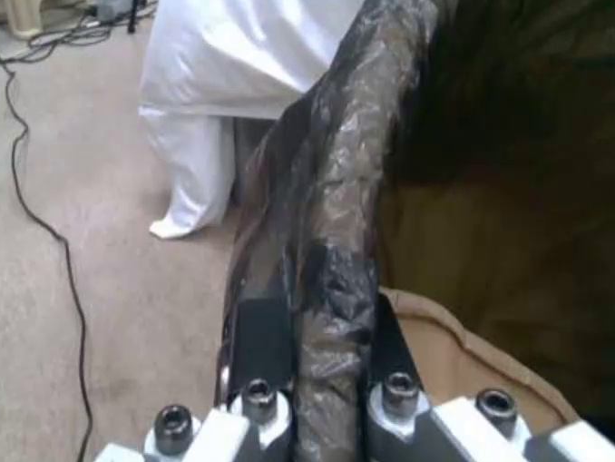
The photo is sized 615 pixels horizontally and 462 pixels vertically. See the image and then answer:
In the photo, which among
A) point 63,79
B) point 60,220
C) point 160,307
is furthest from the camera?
point 63,79

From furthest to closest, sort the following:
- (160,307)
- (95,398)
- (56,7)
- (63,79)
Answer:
(56,7), (63,79), (160,307), (95,398)

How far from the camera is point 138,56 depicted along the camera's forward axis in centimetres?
155.9

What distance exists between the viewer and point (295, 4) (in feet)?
2.265

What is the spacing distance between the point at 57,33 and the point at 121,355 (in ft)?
4.650

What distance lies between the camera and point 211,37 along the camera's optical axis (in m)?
0.729

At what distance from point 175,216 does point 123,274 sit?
138 mm

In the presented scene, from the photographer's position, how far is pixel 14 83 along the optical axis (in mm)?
1377

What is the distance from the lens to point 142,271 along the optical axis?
0.828 meters

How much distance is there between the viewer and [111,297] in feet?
2.558

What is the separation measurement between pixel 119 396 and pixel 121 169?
1.805 ft

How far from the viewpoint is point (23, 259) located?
0.832 m

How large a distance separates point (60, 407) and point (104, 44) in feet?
4.277

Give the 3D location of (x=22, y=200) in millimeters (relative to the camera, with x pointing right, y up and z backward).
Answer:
(-661, 55, -965)

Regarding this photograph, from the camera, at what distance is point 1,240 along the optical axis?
0.866 metres

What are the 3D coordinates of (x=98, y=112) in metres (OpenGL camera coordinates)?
(-0.620, 0.264, -1.271)

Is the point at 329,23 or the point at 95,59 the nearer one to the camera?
the point at 329,23

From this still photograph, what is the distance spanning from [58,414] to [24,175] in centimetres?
60.6

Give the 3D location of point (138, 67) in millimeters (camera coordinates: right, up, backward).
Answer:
(-584, 421, -1497)

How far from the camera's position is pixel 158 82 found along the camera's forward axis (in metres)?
0.797

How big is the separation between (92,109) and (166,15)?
655mm

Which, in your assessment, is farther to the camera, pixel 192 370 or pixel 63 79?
pixel 63 79

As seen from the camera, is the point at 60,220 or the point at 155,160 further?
the point at 155,160
